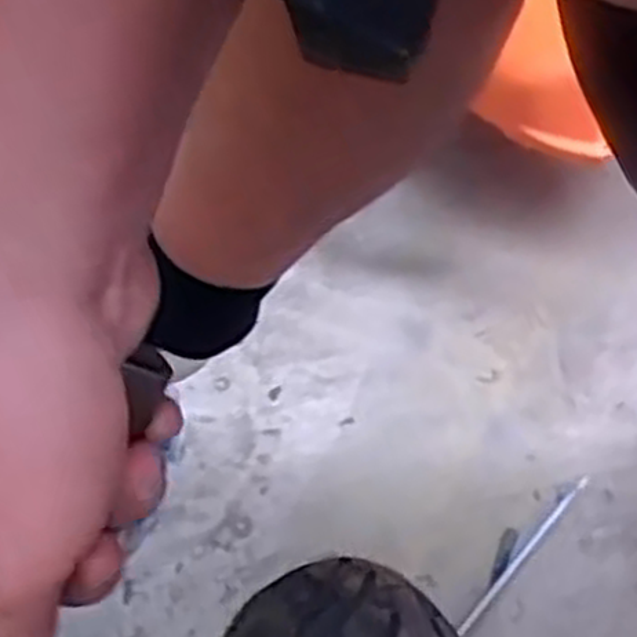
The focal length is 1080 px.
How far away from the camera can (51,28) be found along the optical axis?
0.214m

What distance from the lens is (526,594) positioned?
0.793 metres

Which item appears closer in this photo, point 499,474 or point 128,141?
point 128,141

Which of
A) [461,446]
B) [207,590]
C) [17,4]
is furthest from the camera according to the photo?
[461,446]

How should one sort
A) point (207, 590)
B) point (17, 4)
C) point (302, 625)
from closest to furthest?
point (17, 4) → point (302, 625) → point (207, 590)

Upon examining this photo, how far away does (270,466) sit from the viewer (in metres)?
0.843

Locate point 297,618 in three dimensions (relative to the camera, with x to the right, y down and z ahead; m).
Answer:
(-0.007, 0.102, 0.365)

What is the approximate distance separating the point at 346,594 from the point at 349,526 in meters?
0.459

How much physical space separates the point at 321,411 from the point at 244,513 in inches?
4.40

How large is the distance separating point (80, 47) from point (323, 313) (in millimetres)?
711

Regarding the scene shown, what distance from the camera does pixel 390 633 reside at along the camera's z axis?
0.323 meters

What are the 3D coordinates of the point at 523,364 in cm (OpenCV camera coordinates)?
(17.1, 4.0, 92.1)

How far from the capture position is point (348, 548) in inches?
31.80

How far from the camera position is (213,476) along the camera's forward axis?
2.736 feet

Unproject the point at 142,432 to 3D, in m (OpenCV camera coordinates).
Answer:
(-0.044, 0.029, 0.270)

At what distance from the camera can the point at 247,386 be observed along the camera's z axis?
88.4 centimetres

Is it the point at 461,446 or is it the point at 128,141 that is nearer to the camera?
the point at 128,141

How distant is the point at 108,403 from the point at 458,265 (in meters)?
0.766

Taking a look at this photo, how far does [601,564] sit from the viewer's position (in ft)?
2.656

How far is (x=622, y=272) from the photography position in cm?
104.2

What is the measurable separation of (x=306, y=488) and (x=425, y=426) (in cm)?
11.3

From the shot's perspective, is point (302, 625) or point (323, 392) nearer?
point (302, 625)

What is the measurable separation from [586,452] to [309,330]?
0.797ft
